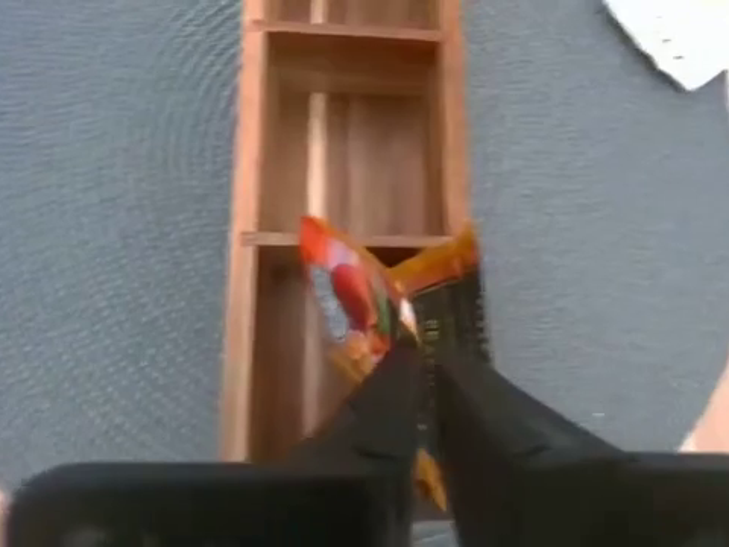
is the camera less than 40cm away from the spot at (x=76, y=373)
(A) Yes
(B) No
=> (A) Yes
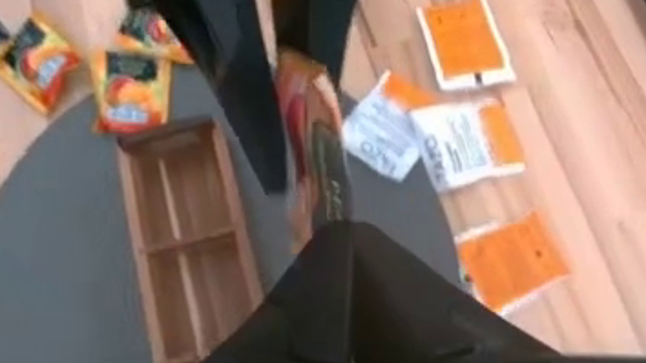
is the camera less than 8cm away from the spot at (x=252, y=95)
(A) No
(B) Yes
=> (A) No
